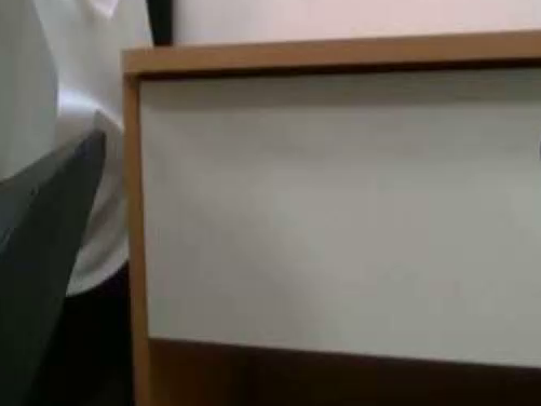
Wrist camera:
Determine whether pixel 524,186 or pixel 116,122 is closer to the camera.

Pixel 524,186.

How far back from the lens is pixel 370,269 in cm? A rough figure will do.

About 36 cm.

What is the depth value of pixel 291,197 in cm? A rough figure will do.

About 36 cm.

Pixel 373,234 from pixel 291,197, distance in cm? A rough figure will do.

About 6 cm.

